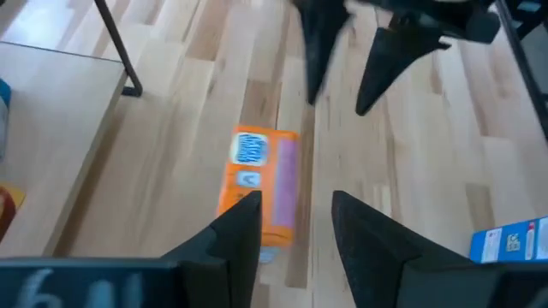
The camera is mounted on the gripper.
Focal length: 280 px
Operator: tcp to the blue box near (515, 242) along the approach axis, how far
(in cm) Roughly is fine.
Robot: 10 cm ahead.
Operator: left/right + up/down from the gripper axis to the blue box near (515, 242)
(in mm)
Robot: It's 197 mm right and 97 mm down.
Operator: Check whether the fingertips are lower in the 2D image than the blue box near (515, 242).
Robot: No.
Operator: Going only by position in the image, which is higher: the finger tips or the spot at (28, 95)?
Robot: In the image, the spot at (28, 95) appears higher than the finger tips.
